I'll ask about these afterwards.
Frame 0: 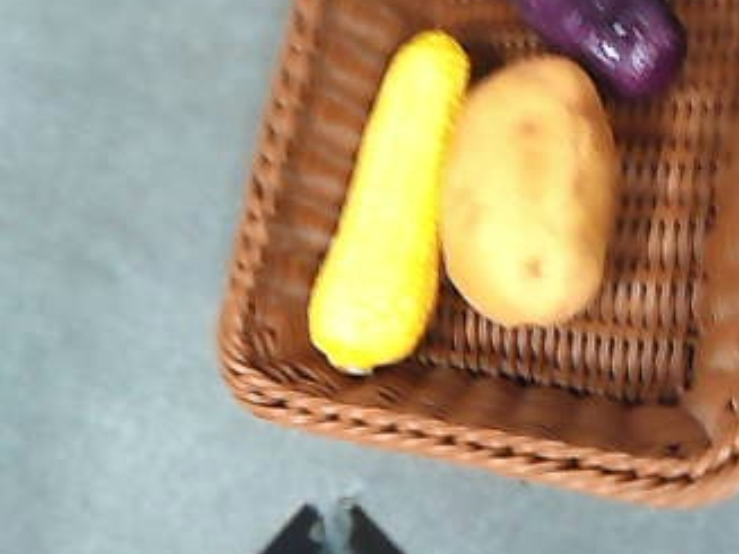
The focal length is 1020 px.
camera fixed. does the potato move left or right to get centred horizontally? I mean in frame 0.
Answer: left
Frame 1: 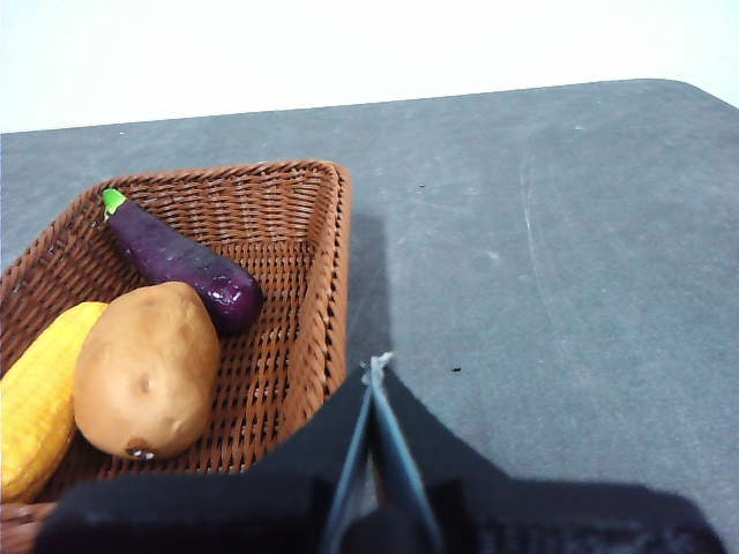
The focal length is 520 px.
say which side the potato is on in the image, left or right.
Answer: left
